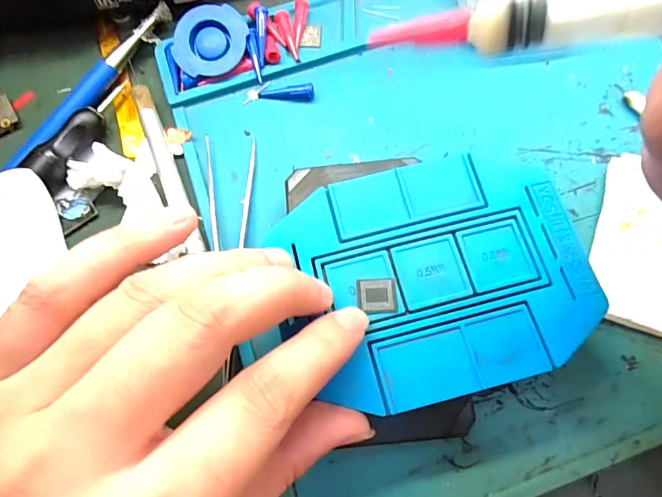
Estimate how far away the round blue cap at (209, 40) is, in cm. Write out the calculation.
Endpoints: (172, 40), (246, 40)
Actual size ~ 3.6 cm
Apparent size = 246 - 172 = 74 px
Focal length ~ 410 px
Distance = focal length * actual size / apparent size = 410 * 3.6 / 74 = 19.9 cm
